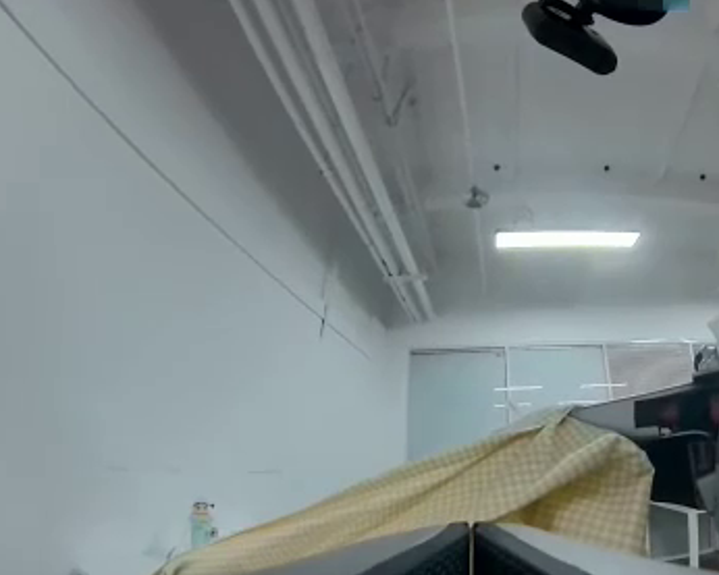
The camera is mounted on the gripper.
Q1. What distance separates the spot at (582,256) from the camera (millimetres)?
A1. Approximately 3082 millimetres.

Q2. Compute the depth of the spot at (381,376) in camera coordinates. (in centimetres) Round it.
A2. Approximately 328 centimetres.

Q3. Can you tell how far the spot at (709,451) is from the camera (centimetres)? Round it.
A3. Approximately 10 centimetres.

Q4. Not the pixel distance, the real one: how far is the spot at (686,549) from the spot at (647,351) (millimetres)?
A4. Approximately 2210 millimetres.

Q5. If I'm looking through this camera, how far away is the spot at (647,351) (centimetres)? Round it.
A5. Approximately 238 centimetres.

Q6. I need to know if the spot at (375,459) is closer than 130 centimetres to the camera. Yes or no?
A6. No.

